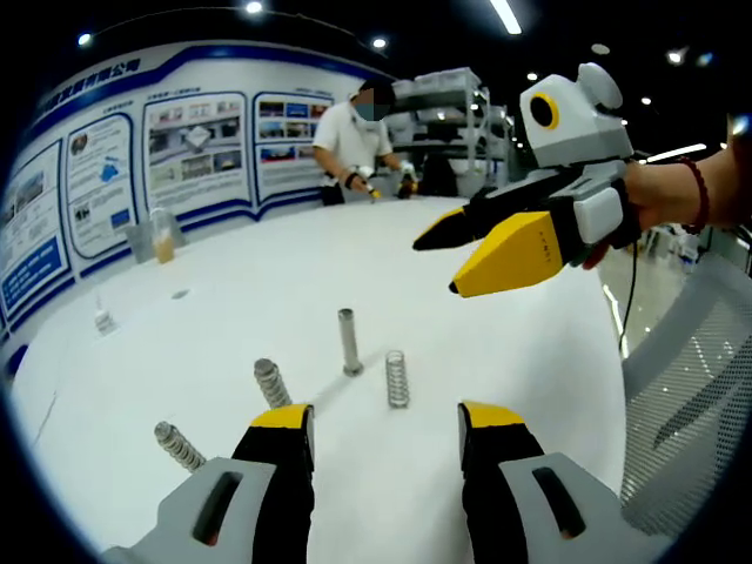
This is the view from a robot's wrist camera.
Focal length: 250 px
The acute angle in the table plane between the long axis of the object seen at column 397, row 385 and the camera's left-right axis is 89 degrees.
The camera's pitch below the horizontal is 24 degrees.
